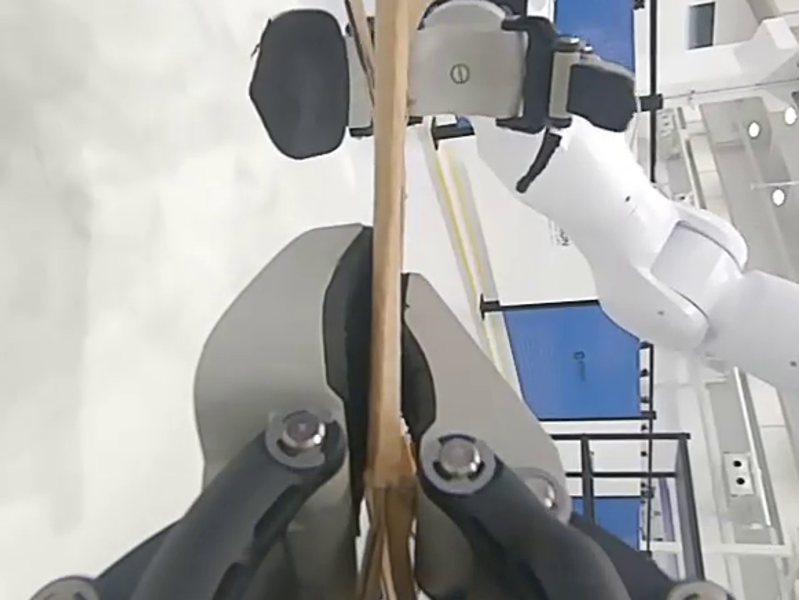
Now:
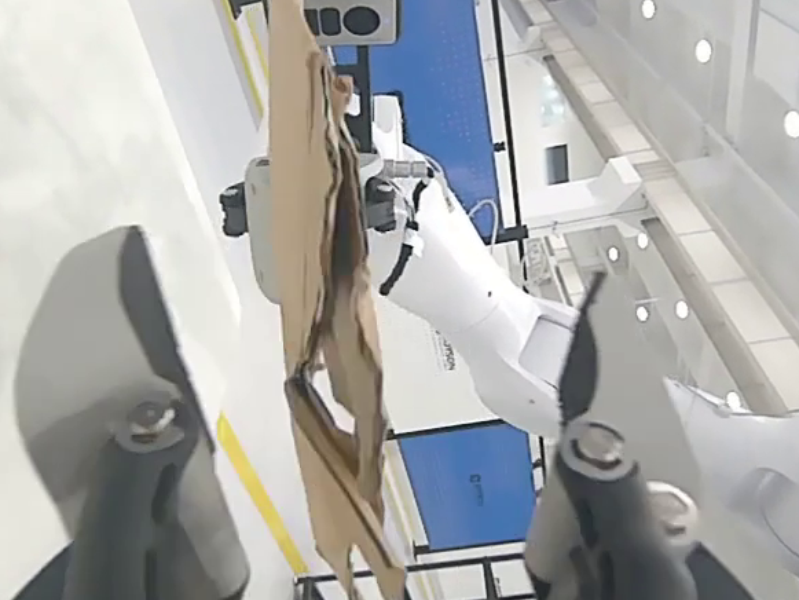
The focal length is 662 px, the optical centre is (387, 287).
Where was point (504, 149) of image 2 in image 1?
[644, 6]
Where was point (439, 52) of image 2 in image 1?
out of view
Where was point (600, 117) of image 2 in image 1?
out of view
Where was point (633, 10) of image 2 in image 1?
out of view
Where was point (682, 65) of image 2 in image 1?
out of view
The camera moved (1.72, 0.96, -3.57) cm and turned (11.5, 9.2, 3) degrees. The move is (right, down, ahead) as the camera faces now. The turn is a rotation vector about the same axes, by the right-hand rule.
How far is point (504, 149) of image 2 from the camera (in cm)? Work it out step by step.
Match in image 1: (644, 6)
Lens distortion: small
Without the rotation = (644, 6) rotated by (-11.5, -9.2, -3) degrees = (506, 152)
Shift in y = 152 - 149 = 3 px, too small to triangulate
Depth ≈ 334.6 cm
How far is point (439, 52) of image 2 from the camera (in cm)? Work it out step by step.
Match in image 1: out of view, so can't triangulate
Depth ≈ 292.7 cm
